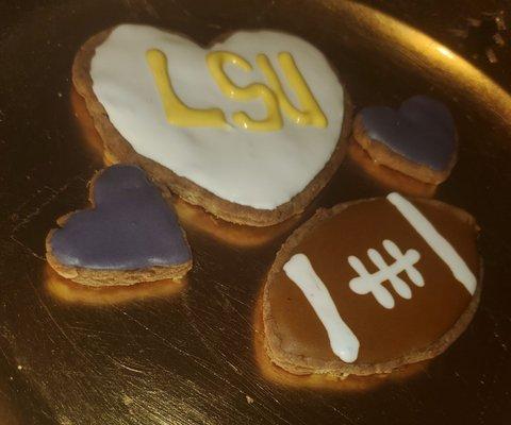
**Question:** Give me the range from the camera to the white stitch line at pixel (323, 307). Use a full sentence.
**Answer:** The camera's distance to the white stitch line at pixel (323, 307) comes out to 38.8 centimetres.

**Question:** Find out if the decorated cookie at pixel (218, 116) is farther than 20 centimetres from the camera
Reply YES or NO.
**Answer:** YES.

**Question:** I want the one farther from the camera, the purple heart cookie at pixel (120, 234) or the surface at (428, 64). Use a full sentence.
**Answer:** As for the purple heart cookie at pixel (120, 234) and the surface at (428, 64), the farther away is the surface at (428, 64).

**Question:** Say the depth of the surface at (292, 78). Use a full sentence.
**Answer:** From the lens, the surface at (292, 78) is about 43.0 centimetres away.

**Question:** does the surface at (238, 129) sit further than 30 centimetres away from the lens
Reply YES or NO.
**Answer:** YES.

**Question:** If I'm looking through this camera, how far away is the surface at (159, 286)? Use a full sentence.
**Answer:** From the lens, the surface at (159, 286) is about 38.9 centimetres away.

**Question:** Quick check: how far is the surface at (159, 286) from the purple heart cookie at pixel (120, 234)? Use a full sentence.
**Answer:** The segment joining the surface at (159, 286) and the purple heart cookie at pixel (120, 234) has a length of 2.2 centimetres.

